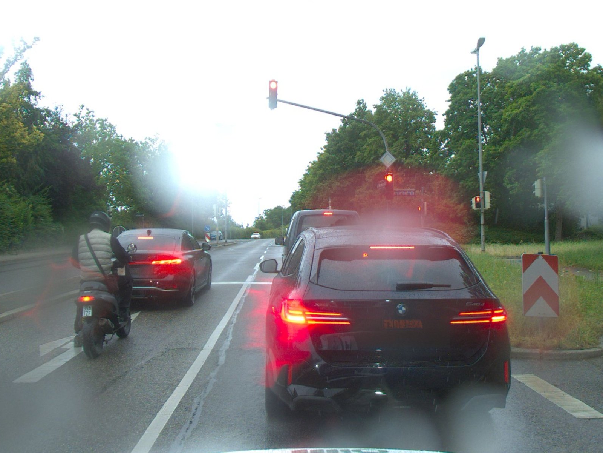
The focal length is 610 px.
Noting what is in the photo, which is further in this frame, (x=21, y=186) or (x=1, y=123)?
(x=21, y=186)

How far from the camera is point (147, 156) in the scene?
260ft

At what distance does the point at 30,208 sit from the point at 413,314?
34043 millimetres

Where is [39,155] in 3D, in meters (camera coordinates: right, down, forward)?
(-15.63, -4.01, 36.43)

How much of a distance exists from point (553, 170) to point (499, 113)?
88.8 feet

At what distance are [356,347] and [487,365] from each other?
0.95m

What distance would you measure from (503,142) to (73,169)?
30.6m

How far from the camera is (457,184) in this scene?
163 feet

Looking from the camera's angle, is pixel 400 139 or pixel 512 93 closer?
pixel 512 93

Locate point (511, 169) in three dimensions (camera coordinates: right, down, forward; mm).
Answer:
(17326, -4474, 50079)

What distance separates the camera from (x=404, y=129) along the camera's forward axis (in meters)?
63.7

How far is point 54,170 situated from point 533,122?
1315 inches

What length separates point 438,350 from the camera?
413 cm

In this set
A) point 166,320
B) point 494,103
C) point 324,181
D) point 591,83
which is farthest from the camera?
point 324,181

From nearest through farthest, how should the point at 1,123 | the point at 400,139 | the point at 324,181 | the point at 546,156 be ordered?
the point at 546,156 < the point at 1,123 < the point at 400,139 < the point at 324,181

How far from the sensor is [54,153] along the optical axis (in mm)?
39872

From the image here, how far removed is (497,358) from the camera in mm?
4156

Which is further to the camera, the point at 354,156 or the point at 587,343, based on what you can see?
the point at 354,156

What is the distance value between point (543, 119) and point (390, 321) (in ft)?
136

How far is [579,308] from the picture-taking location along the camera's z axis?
8252mm

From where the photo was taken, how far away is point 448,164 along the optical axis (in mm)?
48878

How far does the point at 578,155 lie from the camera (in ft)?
63.1

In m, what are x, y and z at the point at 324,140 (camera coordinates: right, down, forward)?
(2.82, -9.89, 73.54)
